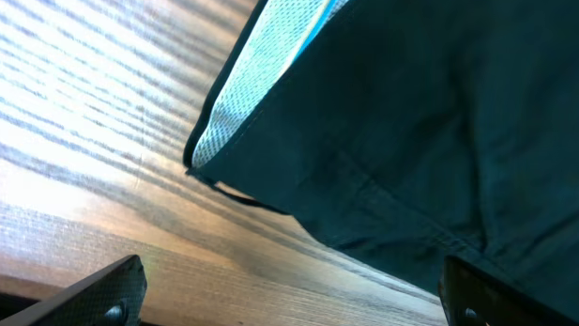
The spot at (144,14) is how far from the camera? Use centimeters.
11.2
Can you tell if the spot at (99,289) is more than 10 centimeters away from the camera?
No
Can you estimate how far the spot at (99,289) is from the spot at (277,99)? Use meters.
0.093
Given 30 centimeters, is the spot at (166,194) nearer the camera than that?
Yes
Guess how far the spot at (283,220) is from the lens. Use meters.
0.172
